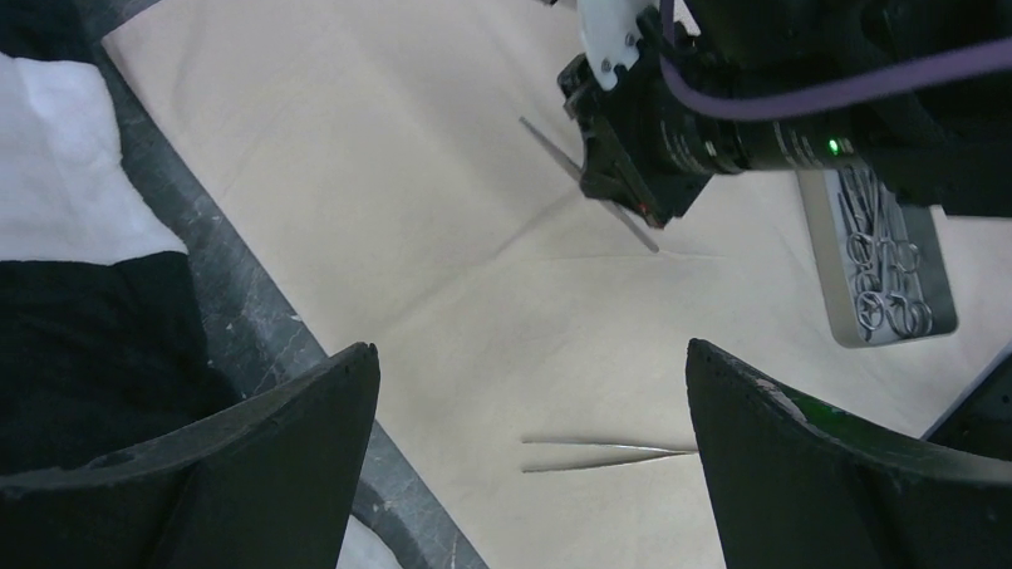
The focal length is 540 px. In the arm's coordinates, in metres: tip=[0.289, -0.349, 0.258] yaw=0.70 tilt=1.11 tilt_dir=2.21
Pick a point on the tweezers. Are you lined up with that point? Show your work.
Tweezers: at (656, 454)
Where the gripper would land if lowered straight down: (492, 388)
Gap right in the picture ≈ 0.118 m
Gap up in the picture ≈ -0.047 m
Picture right, in the arm's axes = (cos(yaw), sin(yaw)) = (cos(0.70), sin(0.70)) = (0.765, 0.644)
Picture up, in the arm's axes = (-sin(yaw), cos(yaw)) = (-0.644, 0.765)
Move = gap right × picture right + gap up × picture up = 0.118 × (0.765, 0.644) + (-0.047) × (-0.644, 0.765) = (0.121, 0.040) m
Goal = tip + move = (0.289, -0.349) + (0.121, 0.040) = (0.410, -0.309) m
Distance to move = √(0.121² + 0.040²) = 0.127 m
Lined up (within 0.02 m)? 0.127 ≥ 0.02, so no
